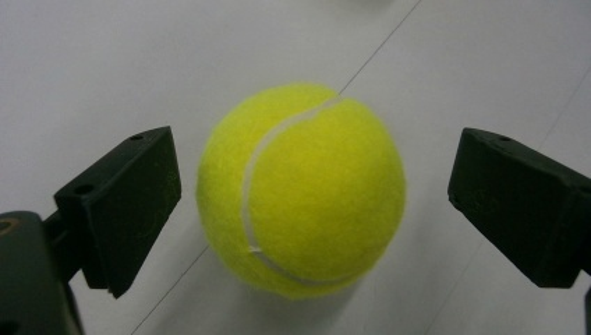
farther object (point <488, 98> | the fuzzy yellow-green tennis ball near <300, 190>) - Point <488, 98>.
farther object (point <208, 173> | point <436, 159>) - Point <436, 159>.
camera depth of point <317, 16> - 16 cm.
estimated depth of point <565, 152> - 15 cm.
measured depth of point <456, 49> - 16 cm.
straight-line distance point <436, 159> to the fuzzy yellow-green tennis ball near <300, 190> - 10 cm.
